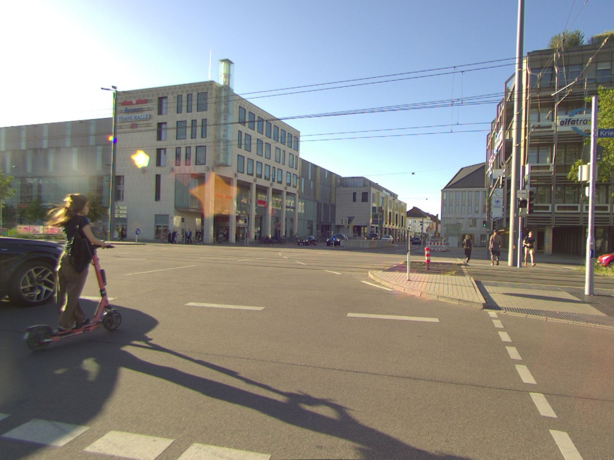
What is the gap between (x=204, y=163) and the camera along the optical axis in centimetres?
5135

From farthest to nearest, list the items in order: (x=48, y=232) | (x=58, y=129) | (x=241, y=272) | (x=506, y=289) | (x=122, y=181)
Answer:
(x=58, y=129)
(x=122, y=181)
(x=241, y=272)
(x=506, y=289)
(x=48, y=232)

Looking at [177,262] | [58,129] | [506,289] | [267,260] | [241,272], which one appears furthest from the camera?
[58,129]

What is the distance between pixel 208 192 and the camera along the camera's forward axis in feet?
169

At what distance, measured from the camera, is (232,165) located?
56185 mm

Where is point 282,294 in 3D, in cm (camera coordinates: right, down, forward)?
(-50, 128, 774)

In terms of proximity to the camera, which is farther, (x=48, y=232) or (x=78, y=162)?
(x=78, y=162)

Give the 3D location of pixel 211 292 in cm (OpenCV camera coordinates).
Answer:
(-195, 123, 781)

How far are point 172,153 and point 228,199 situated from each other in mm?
9705

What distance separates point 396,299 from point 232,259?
356 inches

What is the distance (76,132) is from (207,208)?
26.8m

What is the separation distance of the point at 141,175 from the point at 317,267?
1981 inches

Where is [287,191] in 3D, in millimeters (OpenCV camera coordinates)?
(-3986, -7786, 78957)

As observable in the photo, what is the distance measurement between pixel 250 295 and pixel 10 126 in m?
78.0

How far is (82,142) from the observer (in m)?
60.1

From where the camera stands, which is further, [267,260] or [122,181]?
[122,181]

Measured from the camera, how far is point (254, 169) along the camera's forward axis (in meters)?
61.5

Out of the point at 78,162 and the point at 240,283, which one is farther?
the point at 78,162

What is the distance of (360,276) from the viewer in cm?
1036

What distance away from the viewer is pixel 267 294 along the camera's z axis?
25.0 ft

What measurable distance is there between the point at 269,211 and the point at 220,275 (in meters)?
62.7

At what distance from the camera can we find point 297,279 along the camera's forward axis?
31.5ft

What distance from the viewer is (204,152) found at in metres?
51.8
